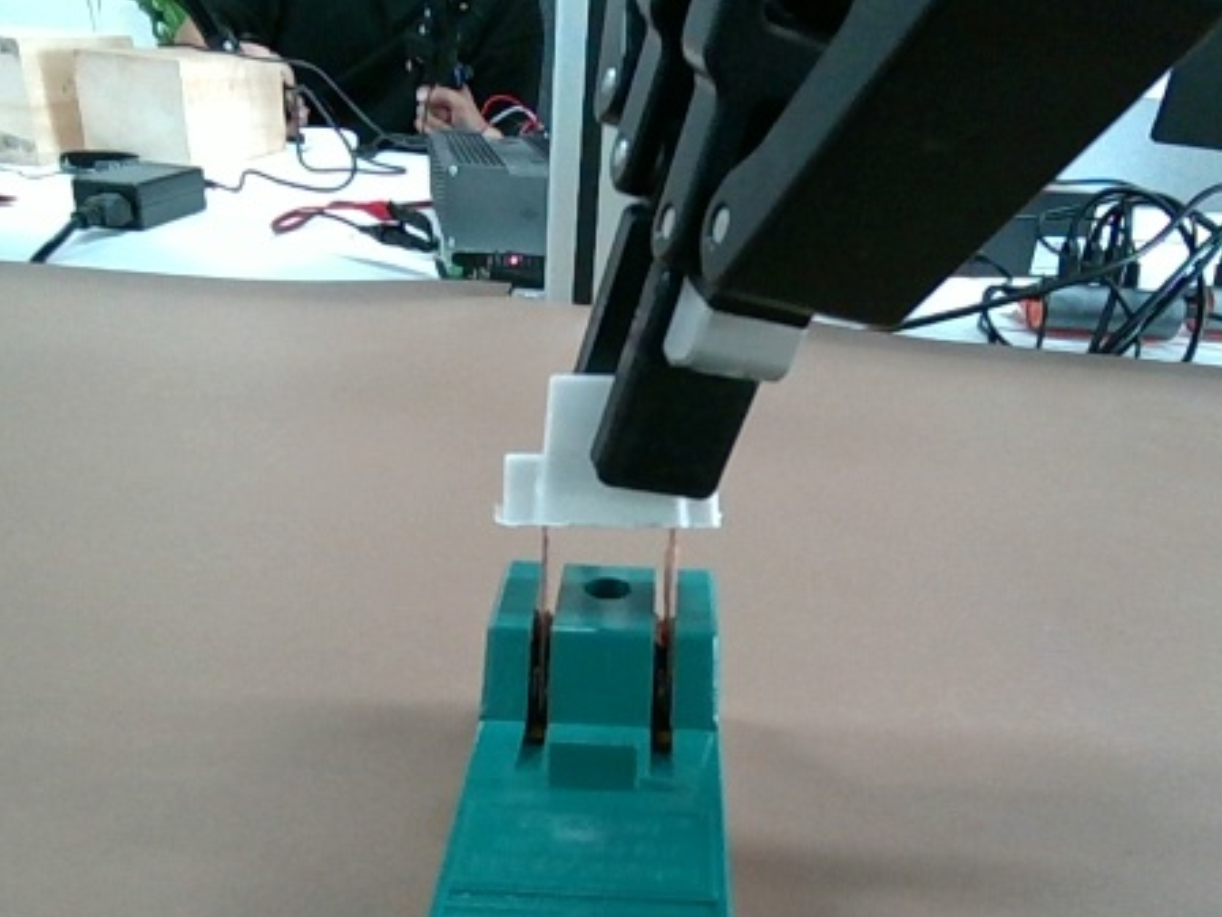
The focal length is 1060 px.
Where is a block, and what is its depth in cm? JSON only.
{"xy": [170, 104], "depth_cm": 86.4}
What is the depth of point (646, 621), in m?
0.18
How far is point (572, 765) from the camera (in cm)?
16.6
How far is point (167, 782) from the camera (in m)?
0.21
